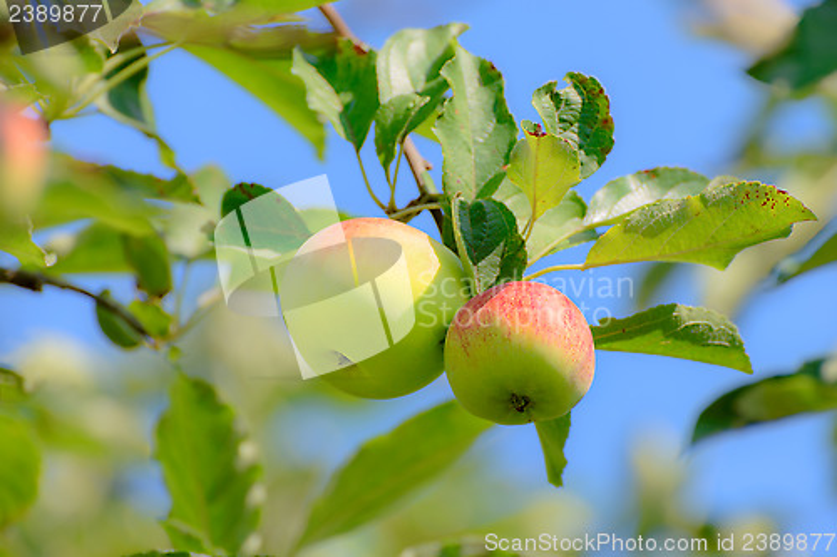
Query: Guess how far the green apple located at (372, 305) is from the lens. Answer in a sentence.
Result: It's roughly 0.483 m from the lens.
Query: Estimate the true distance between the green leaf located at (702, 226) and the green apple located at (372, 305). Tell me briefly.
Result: About 0.124 m apart.
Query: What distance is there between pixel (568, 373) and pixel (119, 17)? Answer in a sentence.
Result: It comes to 0.218 m.
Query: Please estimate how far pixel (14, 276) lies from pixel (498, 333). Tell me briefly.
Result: Just about 0.223 m.
